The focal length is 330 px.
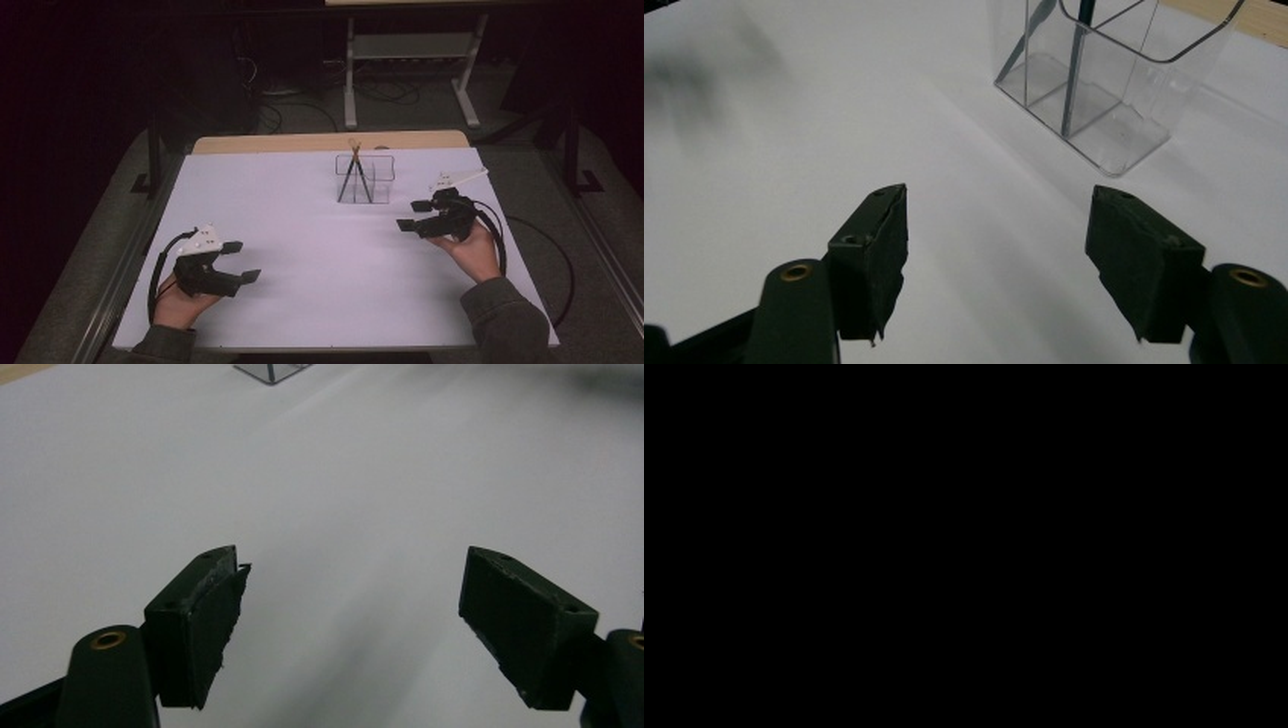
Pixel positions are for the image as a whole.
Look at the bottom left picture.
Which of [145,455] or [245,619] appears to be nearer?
[245,619]

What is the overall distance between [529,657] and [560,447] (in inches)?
10.82

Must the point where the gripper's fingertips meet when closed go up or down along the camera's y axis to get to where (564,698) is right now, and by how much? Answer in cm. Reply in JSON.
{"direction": "down", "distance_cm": 2.6}

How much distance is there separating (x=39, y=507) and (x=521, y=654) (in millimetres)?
277

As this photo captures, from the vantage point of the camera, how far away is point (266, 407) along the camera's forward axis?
28.8cm

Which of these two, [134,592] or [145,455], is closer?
[134,592]

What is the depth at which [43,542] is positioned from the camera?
201 millimetres

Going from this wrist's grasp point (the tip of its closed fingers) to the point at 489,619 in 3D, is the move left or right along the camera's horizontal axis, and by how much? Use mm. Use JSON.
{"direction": "right", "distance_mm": 35}

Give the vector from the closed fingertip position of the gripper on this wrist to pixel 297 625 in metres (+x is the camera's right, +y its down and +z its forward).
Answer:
(-0.023, 0.036, 0.065)

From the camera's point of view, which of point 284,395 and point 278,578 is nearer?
point 278,578

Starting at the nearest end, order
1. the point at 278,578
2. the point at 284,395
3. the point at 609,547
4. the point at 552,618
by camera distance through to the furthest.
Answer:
the point at 552,618 < the point at 278,578 < the point at 609,547 < the point at 284,395

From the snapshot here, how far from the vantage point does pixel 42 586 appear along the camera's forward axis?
0.605 feet

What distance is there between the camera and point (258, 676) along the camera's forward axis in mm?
162

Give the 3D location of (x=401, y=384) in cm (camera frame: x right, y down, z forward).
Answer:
(7.7, -15.7, 31.9)

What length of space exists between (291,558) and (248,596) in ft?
0.11

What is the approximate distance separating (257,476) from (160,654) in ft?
0.61

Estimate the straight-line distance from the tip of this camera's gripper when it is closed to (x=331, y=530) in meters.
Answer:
0.10

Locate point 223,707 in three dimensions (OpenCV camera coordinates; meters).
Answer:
(-0.046, 0.076, 0.154)

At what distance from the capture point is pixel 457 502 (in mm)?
235

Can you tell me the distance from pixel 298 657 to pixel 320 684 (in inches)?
0.67

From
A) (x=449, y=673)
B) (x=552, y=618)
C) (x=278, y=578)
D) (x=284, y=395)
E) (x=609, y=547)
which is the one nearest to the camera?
(x=552, y=618)

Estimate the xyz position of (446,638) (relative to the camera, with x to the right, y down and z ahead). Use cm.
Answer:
(6.7, 5.0, 17.9)

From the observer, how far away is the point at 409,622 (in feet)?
0.60

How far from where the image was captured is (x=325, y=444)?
263 millimetres

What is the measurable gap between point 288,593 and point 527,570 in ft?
0.42

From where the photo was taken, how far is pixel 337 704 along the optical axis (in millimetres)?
157

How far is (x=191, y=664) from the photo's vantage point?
69mm
